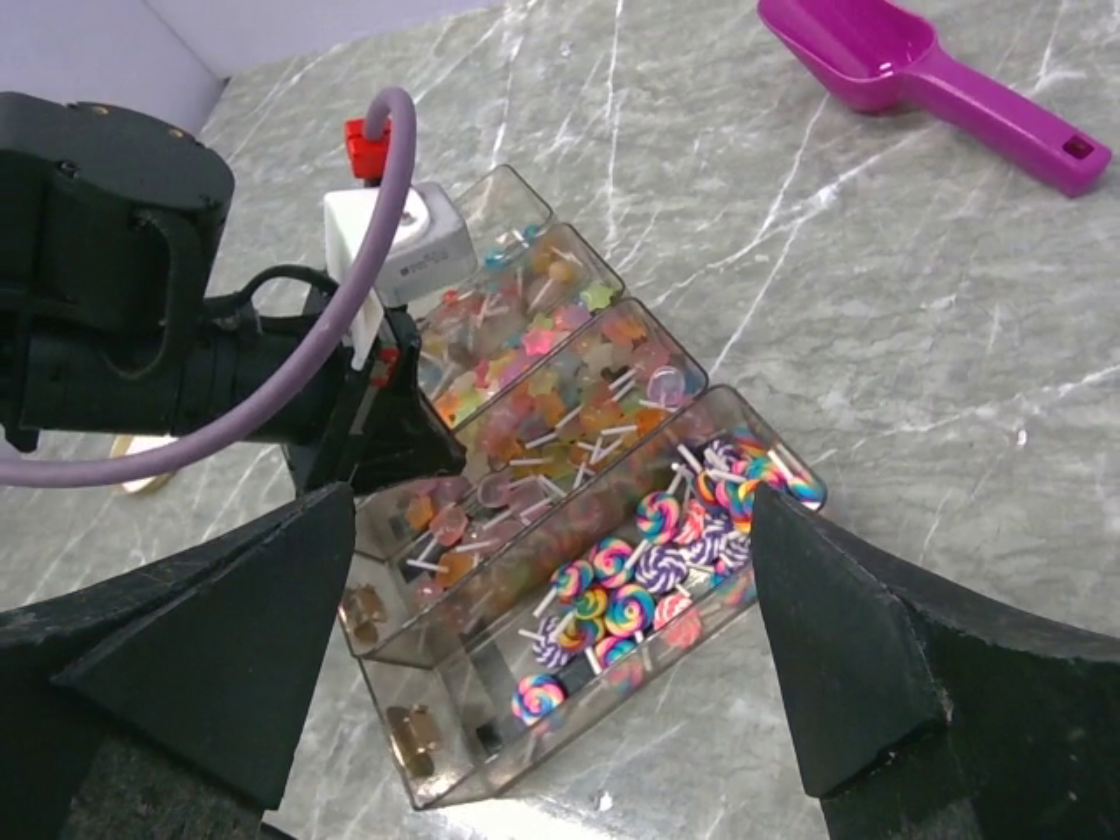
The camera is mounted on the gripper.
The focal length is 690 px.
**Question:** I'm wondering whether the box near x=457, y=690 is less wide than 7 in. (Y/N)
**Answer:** Y

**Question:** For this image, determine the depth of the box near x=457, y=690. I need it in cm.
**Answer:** Depth: 38.0 cm.

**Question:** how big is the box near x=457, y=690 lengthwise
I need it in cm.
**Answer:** 23.7 cm, roughly.

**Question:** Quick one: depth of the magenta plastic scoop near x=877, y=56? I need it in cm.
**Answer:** Its depth is about 41.9 cm.

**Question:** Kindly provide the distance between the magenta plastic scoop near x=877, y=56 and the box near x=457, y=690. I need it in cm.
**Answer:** Approximately 45.1 cm.

